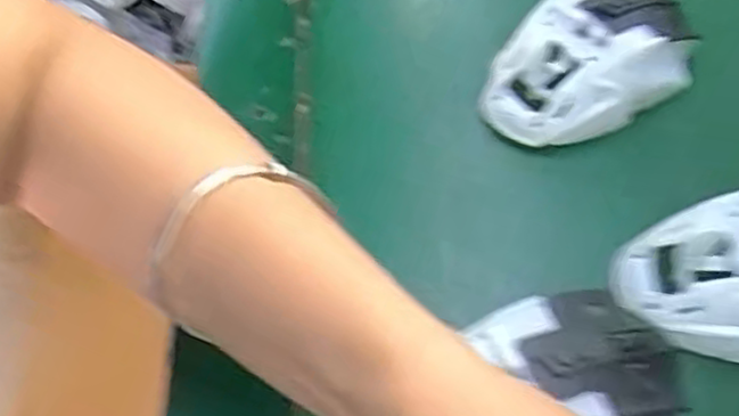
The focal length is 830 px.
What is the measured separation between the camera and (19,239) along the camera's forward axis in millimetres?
1066

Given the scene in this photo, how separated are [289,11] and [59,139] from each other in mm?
184

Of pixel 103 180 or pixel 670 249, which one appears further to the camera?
pixel 670 249

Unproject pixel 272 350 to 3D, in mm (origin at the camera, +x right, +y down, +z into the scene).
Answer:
(-28, 42, 242)

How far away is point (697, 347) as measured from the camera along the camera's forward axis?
313 mm

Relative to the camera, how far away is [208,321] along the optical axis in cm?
26.3

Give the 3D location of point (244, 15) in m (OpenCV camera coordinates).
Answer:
(-0.065, -0.100, 0.439)

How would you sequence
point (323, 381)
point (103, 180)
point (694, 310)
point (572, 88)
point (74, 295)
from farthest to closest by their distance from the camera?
point (74, 295) → point (572, 88) → point (694, 310) → point (103, 180) → point (323, 381)

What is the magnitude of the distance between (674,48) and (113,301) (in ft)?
2.846

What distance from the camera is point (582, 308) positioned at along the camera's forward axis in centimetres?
31.2

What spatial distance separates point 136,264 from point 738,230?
0.733 ft

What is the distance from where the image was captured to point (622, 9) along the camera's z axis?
0.379 meters

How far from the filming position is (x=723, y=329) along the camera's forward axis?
304mm

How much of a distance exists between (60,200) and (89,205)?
12 millimetres

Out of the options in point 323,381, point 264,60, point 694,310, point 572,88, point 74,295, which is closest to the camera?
point 323,381

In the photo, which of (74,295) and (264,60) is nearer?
(264,60)

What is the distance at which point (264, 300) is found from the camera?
0.784ft

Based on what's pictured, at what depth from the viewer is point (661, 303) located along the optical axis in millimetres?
315

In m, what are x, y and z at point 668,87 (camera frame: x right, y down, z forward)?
(0.143, -0.058, 0.389)

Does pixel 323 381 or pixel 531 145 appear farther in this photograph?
pixel 531 145

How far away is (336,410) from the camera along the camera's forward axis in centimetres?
23.0

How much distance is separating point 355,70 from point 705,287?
0.354 meters
